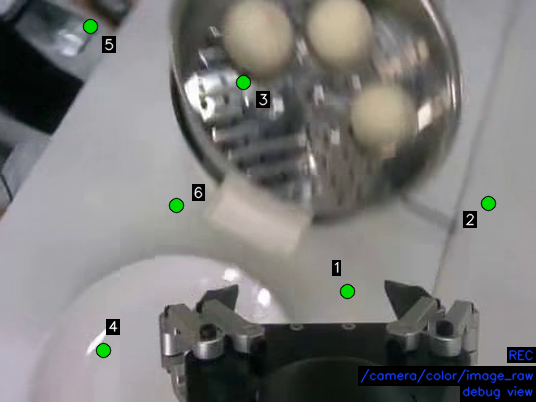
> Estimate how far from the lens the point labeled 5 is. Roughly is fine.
~1.05 m
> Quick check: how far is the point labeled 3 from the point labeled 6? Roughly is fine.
~0.20 m
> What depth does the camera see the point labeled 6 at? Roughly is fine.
~0.50 m
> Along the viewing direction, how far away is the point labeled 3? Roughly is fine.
~0.39 m
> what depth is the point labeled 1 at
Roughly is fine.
~0.53 m
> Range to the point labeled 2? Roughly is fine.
~0.53 m
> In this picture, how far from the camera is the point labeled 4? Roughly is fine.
~0.45 m
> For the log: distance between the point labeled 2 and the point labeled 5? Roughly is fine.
~1.10 m
